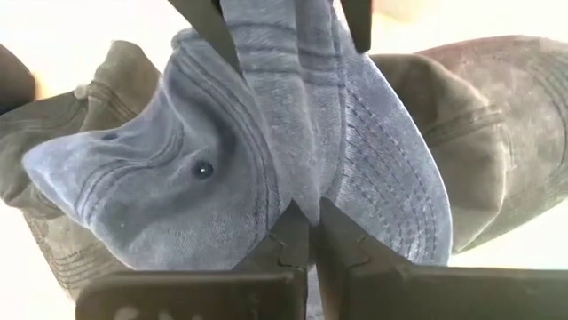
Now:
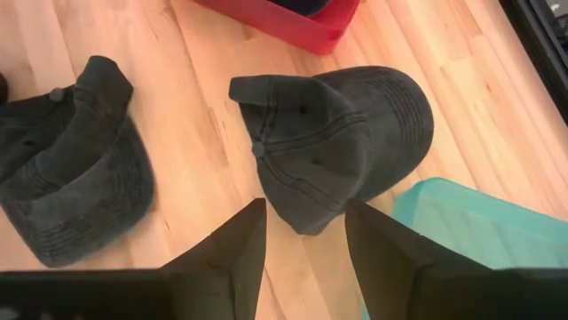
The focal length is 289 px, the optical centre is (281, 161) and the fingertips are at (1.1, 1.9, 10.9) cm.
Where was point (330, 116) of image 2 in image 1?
[442, 113]
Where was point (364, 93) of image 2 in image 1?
[498, 75]
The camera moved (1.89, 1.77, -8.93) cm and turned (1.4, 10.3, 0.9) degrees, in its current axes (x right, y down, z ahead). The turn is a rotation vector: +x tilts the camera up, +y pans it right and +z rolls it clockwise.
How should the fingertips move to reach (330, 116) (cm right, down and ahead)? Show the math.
Match in image 1: (442, 113)
Lens distortion: small
Without the rotation = (442, 113) rotated by (-1.4, -10.3, -0.9) degrees = (378, 122)
Parallax in x = 378 − 330 = 48 px
Pixels from centre = 378 − 281 = 97 px
Depth = (focal length × move right − pixels from centre × move ahead) ÷ parallax = (289 × 1.89 − 97 × (-8.93)) ÷ 48 = (546.21 − (-866.21)) ÷ 48 = 1412.42 ÷ 48 = 29.4 cm
Right of the camera = (x − centre x) × depth ÷ focal length = (330 − 281) × 29.4 ÷ 289 = 5.0 cm
Down from the camera = (y − centre y) × depth ÷ focal length = (116 − 161) × 29.4 ÷ 289 = -4.6 cm
From the fingertips = (right, down, depth) − fingertips = (5.0, -4.6, 29.4) − (1.1, 1.9, 10.9) = (3.9, -6.5, 18.5) cm
Is that point where the fingertips would close? no
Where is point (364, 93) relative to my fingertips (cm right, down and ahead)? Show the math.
Match in image 1: (498, 75)
Lens distortion: small
Without the rotation = (498, 75) rotated by (-1.4, -10.3, -0.9) degrees = (424, 89)
Parallax in x = 424 − 364 = 60 px
Pixels from centre = 424 − 281 = 143 px
Depth = (focal length × move right − pixels from centre × move ahead) ÷ parallax = (289 × 1.89 − 143 × (-8.93)) ÷ 60 = (546.21 − (-1276.99)) ÷ 60 = 1823.2 ÷ 60 = 30.4 cm
Right of the camera = (x − centre x) × depth ÷ focal length = (364 − 281) × 30.4 ÷ 289 = 8.7 cm
Down from the camera = (y − centre y) × depth ÷ focal length = (93 − 161) × 30.4 ÷ 289 = -7.2 cm
From the fingertips = (right, down, depth) − fingertips = (8.7, -7.2, 30.4) − (1.1, 1.9, 10.9) = (7.6, -9.1, 19.5) cm
Is that point where the fingertips would close? no
